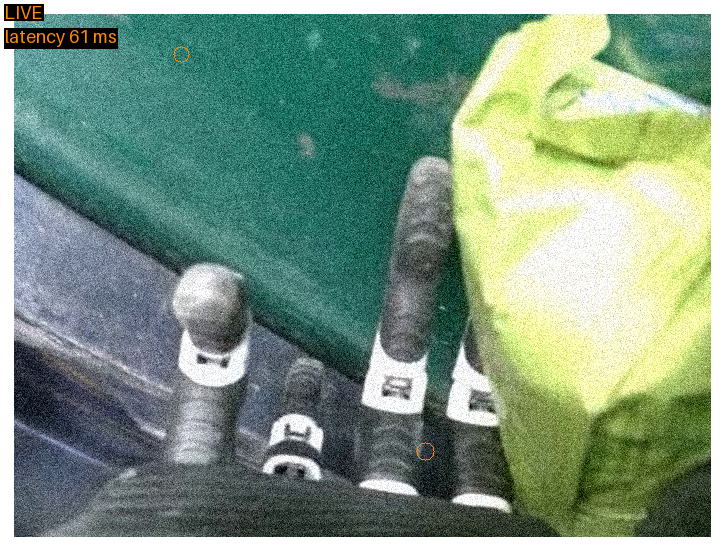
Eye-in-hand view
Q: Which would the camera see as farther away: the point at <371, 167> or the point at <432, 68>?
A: the point at <371, 167>
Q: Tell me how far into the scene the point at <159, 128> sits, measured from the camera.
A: ~165 millimeters
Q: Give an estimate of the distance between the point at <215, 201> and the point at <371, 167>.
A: ~64 millimeters
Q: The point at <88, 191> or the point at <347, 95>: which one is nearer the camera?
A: the point at <347, 95>
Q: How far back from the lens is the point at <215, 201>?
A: ~194 millimeters
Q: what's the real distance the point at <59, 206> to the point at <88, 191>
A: ~12 millimeters
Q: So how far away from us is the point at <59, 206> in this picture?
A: ~200 millimeters
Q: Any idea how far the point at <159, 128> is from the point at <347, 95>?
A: ~63 millimeters
